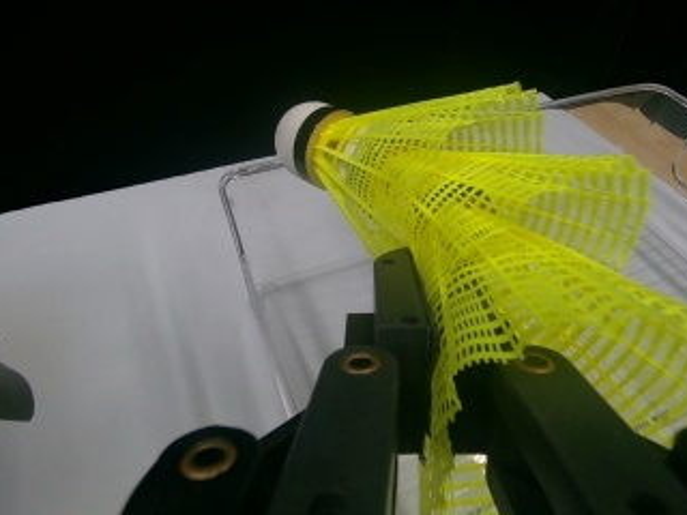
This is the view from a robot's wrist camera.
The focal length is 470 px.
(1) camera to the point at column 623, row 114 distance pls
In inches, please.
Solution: 16 inches
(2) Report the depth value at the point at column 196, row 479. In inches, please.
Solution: 2 inches
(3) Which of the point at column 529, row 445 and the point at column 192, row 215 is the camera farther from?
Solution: the point at column 192, row 215
